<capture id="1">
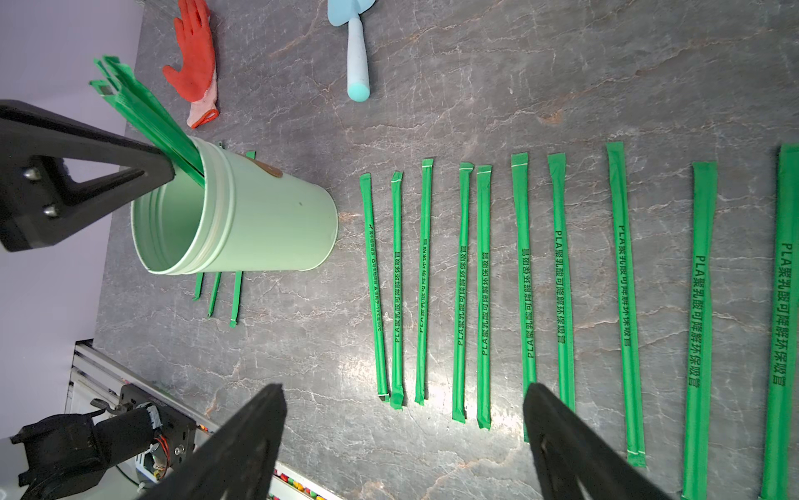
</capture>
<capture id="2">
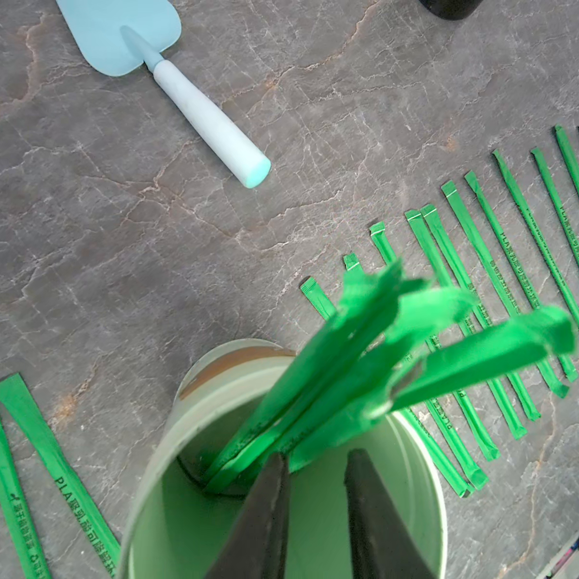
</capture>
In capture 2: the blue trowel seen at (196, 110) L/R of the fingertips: left
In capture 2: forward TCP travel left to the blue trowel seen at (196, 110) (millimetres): 196
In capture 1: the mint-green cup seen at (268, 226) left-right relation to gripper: left
